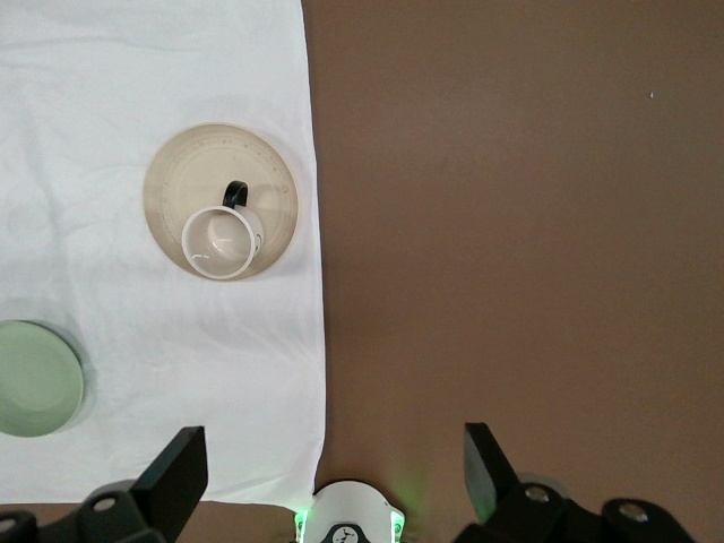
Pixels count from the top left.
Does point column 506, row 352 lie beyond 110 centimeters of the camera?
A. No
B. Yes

A

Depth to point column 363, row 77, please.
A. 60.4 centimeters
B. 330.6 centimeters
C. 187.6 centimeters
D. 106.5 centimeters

A

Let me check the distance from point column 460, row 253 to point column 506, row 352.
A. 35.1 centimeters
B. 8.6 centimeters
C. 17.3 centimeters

C

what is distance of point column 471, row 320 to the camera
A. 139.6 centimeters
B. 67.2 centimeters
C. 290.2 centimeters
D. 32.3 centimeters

B

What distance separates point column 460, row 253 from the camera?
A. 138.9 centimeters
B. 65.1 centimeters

B

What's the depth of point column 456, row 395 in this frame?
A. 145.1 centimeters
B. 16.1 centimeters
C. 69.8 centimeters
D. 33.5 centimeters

C

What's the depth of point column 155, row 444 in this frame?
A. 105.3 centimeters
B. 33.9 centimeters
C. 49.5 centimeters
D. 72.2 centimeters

D

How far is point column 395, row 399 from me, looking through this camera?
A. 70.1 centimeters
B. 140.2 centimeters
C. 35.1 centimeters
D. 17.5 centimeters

A

